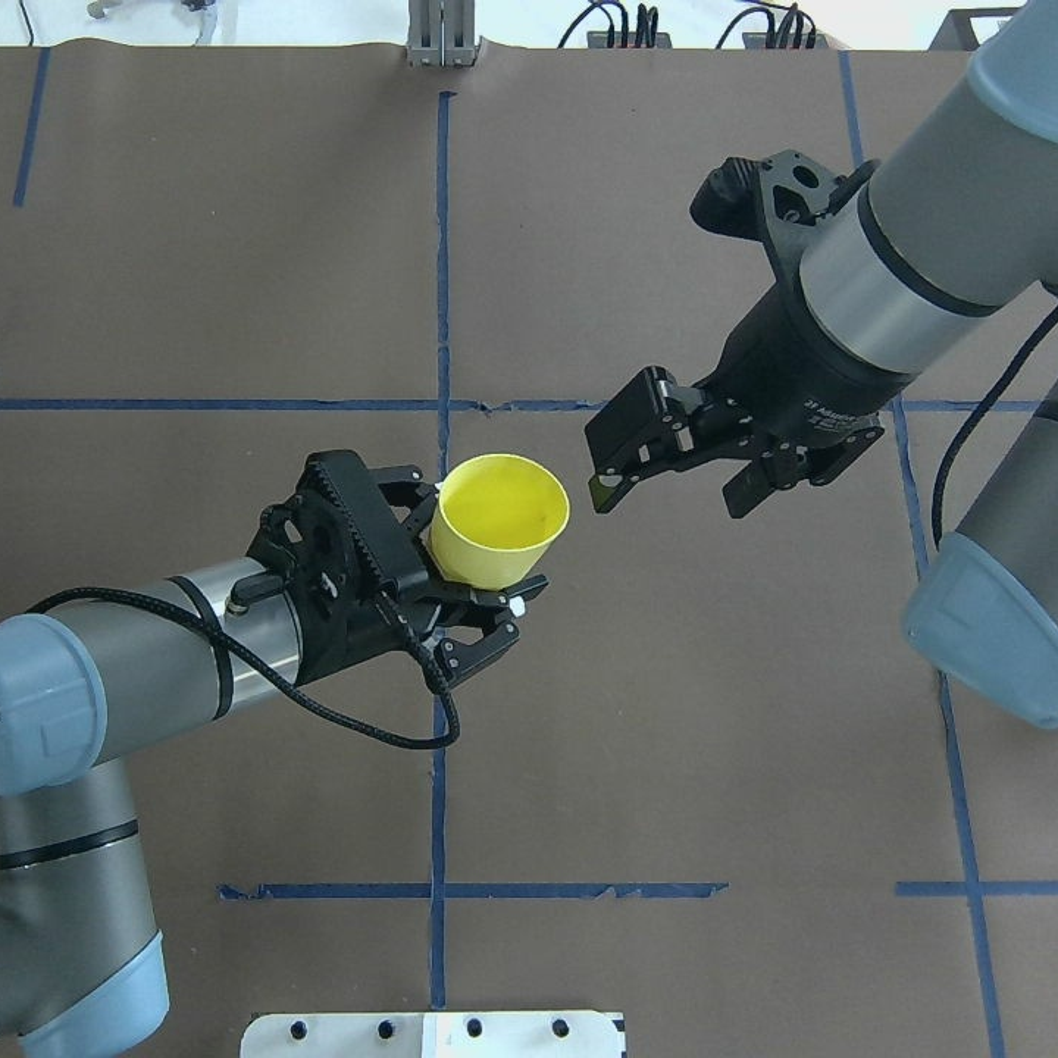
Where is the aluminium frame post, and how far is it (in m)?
(440, 33), 0.991 m
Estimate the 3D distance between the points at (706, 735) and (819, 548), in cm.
18.9
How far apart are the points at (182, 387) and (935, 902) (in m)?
0.73
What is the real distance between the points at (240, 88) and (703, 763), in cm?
77.7
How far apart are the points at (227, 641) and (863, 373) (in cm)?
31.3
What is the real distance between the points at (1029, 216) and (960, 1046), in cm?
61.4
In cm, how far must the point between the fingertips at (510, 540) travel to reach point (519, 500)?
2.7
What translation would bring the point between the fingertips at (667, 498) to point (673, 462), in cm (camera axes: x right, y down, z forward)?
-1.2, -1.6, -7.5
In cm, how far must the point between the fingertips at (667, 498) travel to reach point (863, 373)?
17.0
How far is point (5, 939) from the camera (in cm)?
51.3
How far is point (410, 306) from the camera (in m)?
0.93
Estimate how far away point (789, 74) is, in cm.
102.9
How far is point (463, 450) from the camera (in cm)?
88.6
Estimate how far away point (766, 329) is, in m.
0.46
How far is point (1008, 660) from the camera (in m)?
0.39
